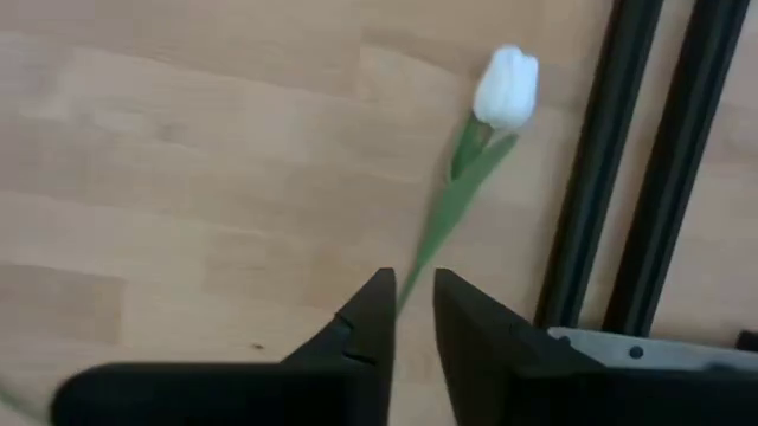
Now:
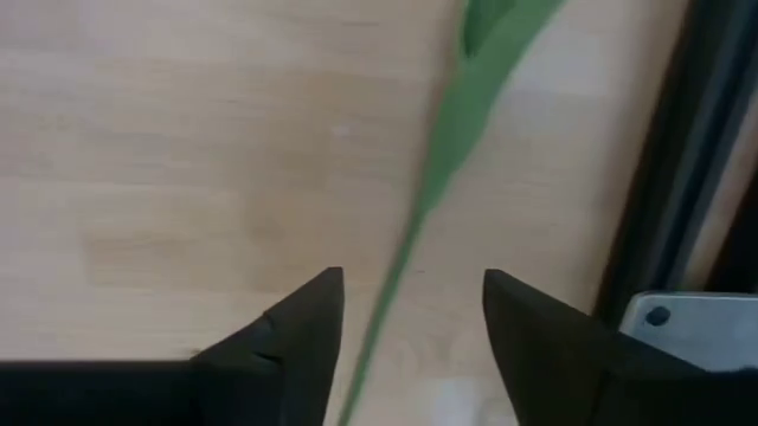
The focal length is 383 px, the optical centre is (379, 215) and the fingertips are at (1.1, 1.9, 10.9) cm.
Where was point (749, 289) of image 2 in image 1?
[621, 332]
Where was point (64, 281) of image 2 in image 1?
[188, 285]
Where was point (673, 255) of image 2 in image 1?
[571, 305]
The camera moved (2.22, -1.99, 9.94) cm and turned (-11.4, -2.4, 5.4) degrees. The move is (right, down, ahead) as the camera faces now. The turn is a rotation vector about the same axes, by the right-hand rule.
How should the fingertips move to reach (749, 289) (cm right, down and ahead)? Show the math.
Same point in image 1: (621, 332)
Lens distortion: small
With the camera's turn undone = (621, 332) rotated by (11.4, 2.4, -5.4) degrees = (642, 231)
Parallax in x = 642 - 749 = -107 px
Pixels from centre = 642 - 379 = 263 px
Depth = (focal length × move right - pixels from centre × move ahead) / parallax = (383 × 2.22 - 263 × 9.94) / (-107) = (850.26 - 2614.22) / (-107) = -1763.96 / (-107) = 16.5 cm
Right of the camera ≈ 16.1 cm
Down from the camera ≈ 3.2 cm
Offset = (right, down, depth) - fingertips = (16.1, 3.2, 16.5) - (1.1, 1.9, 10.9) = (15.0, 1.3, 5.6) cm
If I closed now, would that point be between the fingertips? no
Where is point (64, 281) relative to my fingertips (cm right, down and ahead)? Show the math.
Same point in image 1: (188, 285)
Lens distortion: small
With the camera's turn undone = (188, 285) rotated by (11.4, 2.4, -5.4) degrees = (215, 224)
Parallax in x = 215 - 64 = 151 px
Pixels from centre = 215 - 379 = -164 px
Depth = (focal length × move right - pixels from centre × move ahead) / parallax = (383 × 2.22 - (-164) × 9.94) / 151 = (850.26 - (-1630.16)) / 151 = 2480.42 / 151 = 16.4 cm
Right of the camera ≈ -13.7 cm
Down from the camera ≈ 2.8 cm
Offset = (right, down, depth) - fingertips = (-13.7, 2.8, 16.4) - (1.1, 1.9, 10.9) = (-14.8, 0.9, 5.5) cm
If I closed now, would that point be between the fingertips? no
